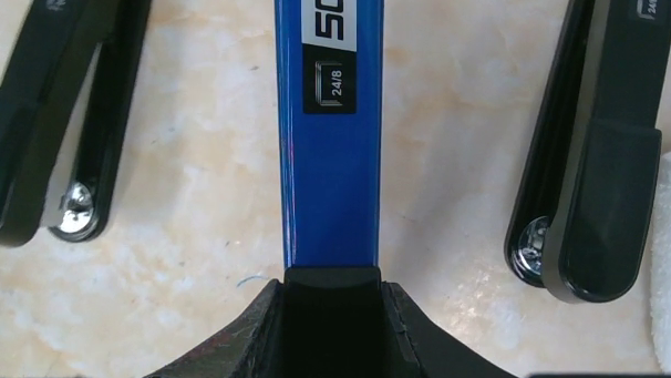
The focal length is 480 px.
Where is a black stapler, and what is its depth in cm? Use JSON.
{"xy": [80, 44], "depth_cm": 20.9}
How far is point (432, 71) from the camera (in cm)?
22.7
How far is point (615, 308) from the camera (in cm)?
22.9
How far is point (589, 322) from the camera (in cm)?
23.2
